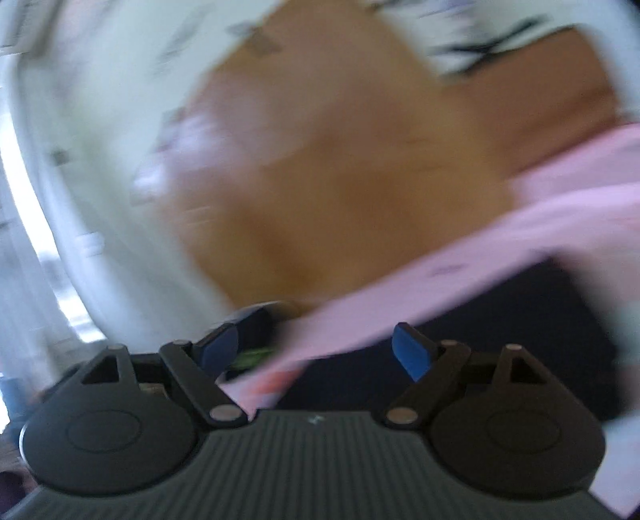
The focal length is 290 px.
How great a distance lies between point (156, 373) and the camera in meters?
0.079

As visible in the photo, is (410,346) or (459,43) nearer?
(410,346)

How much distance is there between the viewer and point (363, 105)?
18.41 inches

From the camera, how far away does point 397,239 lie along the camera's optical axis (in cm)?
52.9

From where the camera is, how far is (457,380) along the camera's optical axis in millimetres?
75

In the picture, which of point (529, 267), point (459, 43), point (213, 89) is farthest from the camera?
point (213, 89)

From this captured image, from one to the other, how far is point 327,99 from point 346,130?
6.9cm

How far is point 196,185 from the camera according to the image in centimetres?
69.9

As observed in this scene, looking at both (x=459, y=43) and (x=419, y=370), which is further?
(x=459, y=43)

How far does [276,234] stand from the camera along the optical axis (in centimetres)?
65.3

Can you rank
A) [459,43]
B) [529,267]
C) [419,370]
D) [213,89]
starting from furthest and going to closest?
[213,89]
[459,43]
[529,267]
[419,370]

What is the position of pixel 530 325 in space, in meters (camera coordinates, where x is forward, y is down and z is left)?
(0.192, 0.048, -0.166)

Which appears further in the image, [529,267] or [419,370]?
[529,267]

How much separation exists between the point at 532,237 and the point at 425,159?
234 mm

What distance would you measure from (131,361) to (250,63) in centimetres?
61.9

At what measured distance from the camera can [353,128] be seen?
1.616 ft

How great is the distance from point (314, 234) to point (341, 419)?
55.8cm

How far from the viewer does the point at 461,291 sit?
1.037 ft

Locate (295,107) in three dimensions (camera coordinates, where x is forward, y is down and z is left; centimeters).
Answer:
(51.8, -29.8, 4.3)

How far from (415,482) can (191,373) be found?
0.202 feet

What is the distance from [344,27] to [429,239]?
0.414 metres

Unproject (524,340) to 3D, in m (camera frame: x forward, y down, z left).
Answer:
(0.184, 0.056, -0.155)

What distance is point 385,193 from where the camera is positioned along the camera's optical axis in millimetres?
511
